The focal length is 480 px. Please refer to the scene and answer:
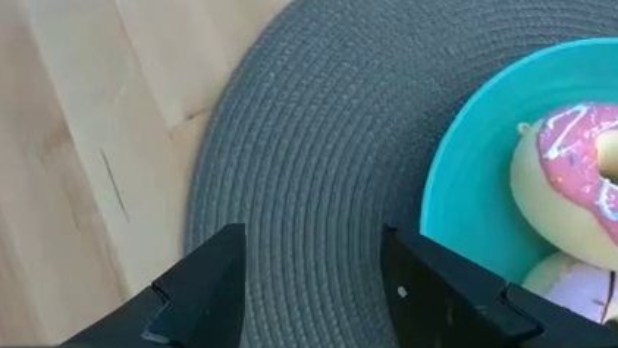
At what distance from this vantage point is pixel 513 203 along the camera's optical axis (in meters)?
0.235

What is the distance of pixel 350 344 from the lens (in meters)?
0.229

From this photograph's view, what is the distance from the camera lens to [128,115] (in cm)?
23.8

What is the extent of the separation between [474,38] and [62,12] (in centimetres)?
22.1

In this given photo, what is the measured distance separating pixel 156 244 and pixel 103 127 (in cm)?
6.6

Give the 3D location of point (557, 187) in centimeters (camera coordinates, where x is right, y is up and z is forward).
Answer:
(10.0, -0.5, 19.9)

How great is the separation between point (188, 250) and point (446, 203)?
124 mm

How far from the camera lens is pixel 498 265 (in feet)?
0.755

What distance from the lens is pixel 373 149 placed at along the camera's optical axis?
245 millimetres

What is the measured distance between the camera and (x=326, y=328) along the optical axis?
229 mm

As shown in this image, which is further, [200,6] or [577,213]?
[200,6]

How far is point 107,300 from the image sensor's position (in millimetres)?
223

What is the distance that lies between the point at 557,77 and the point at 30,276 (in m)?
0.274

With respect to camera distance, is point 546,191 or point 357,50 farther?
point 357,50

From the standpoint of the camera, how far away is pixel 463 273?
82 millimetres

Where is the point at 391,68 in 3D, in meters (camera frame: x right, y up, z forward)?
(0.043, 0.055, 0.253)

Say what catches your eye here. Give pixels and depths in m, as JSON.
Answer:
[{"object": "teal plate", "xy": [471, 156], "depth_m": 0.231}, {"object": "grey mat", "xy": [310, 99], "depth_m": 0.246}]

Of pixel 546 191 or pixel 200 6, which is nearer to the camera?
pixel 546 191
